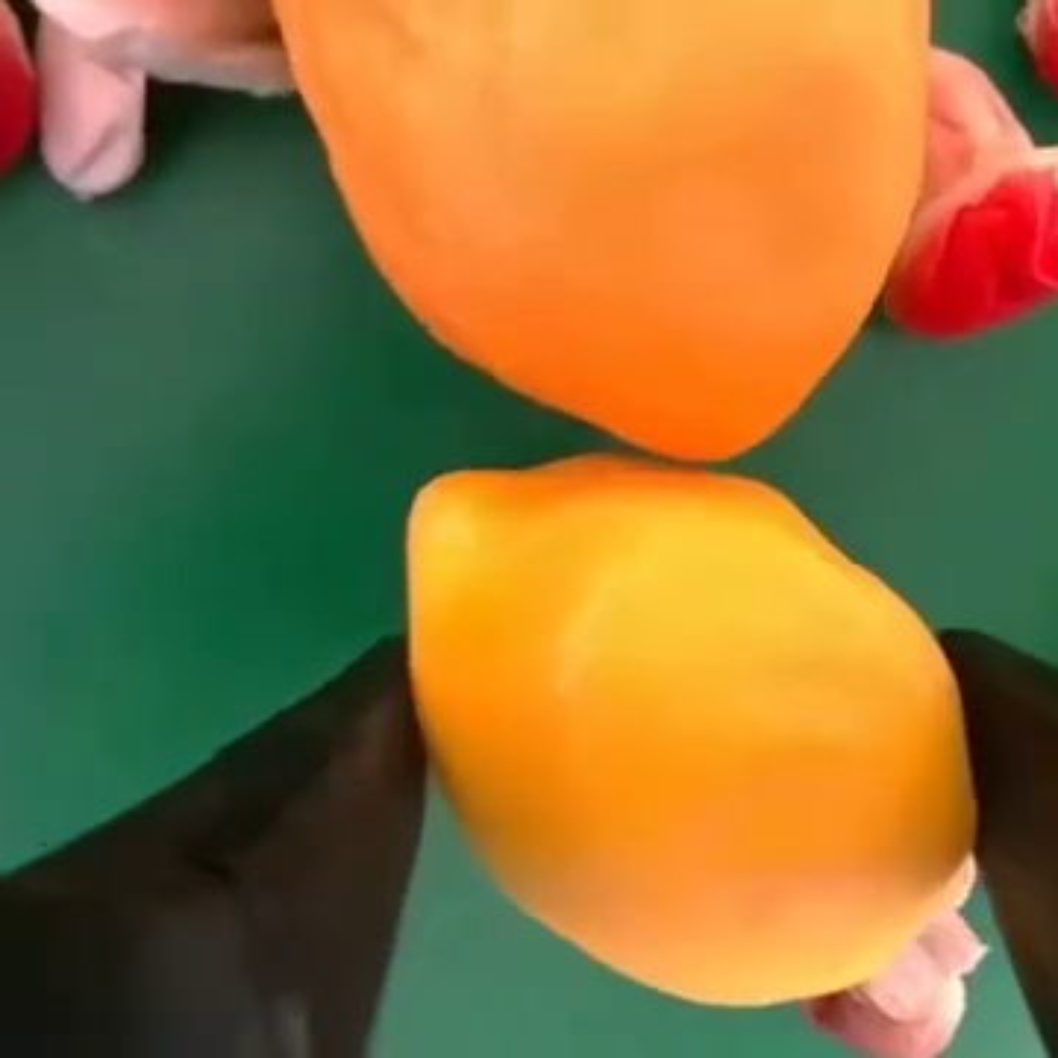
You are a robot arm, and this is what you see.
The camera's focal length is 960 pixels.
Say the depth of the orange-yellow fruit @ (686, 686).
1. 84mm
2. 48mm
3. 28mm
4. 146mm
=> 1
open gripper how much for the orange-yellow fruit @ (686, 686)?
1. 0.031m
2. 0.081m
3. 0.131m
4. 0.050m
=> 4
